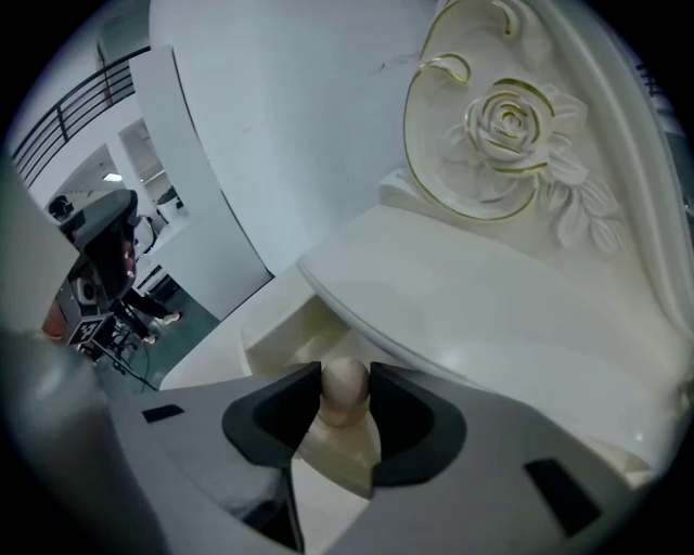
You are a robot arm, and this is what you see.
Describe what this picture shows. A gripper with black fingertips holds a small round knob on a cream-coloured piece of furniture with a carved, gold-trimmed flower, while a person and some equipment are visible in the background.
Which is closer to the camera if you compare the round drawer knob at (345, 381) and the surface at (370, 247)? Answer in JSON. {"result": "round drawer knob at (345, 381)"}
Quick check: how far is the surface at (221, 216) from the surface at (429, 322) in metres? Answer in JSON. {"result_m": 1.291}
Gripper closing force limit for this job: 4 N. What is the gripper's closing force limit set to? 4 N
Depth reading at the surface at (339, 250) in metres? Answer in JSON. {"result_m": 0.145}
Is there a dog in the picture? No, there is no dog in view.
